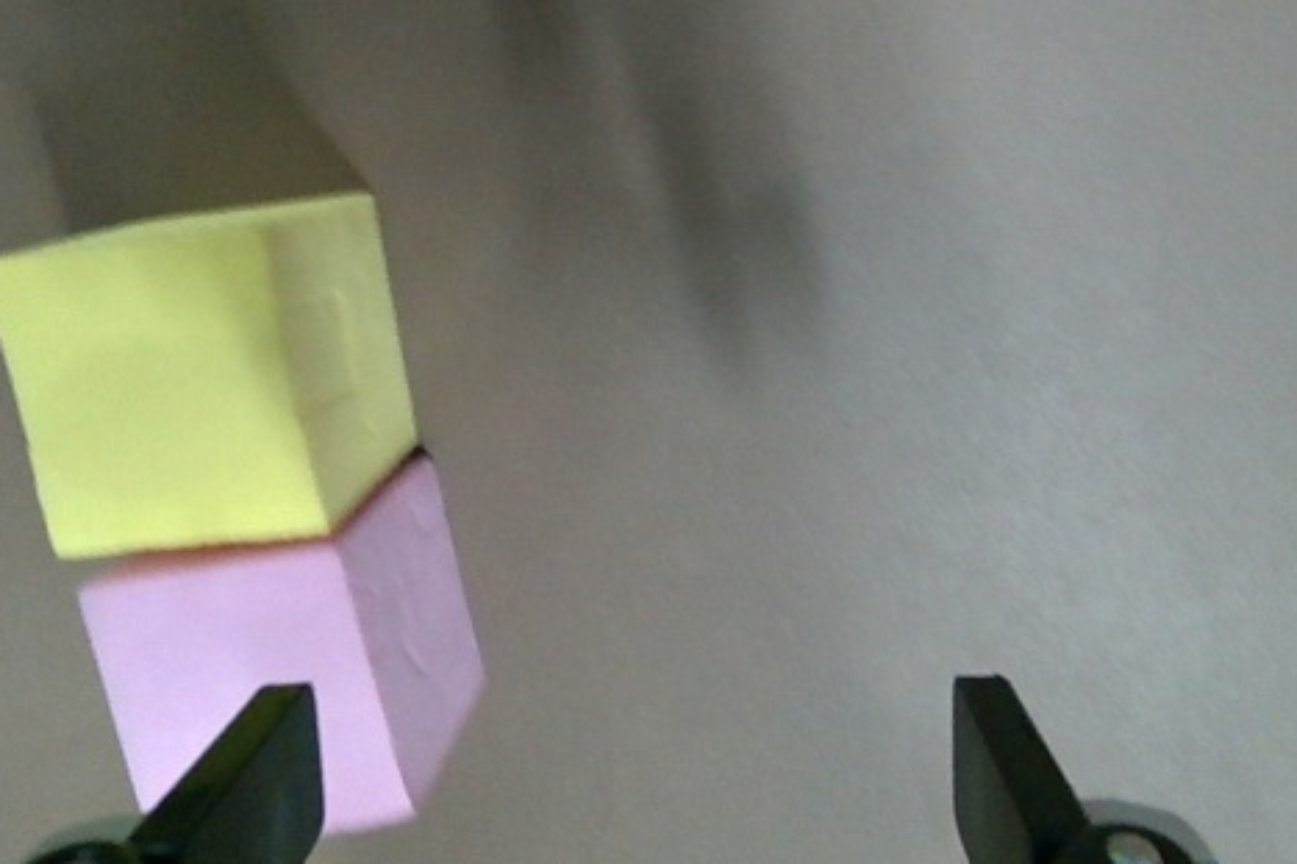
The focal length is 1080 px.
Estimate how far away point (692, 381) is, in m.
0.267
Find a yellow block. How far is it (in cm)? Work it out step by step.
Pixel: (206, 368)
Edge pixels: (24, 416), (398, 348)
Size in the image = √((398 - 24)² + (416 - 348)²) = 380 px
True size ≈ 7.9 cm
Distance from the camera = focal length × true size / size in the image = 1080 × 7.9 / 380 = 22.5 cm
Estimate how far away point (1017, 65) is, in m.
0.250
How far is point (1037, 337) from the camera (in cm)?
26.1
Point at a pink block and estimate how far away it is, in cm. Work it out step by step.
Pixel: (359, 612)
Edge pixels: (117, 723), (469, 620)
Size in the image = √((469 - 117)² + (723 - 620)²) = 367 px
True size ≈ 8.0 cm
Distance from the camera = focal length × true size / size in the image = 1080 × 8.0 / 367 = 23.5 cm
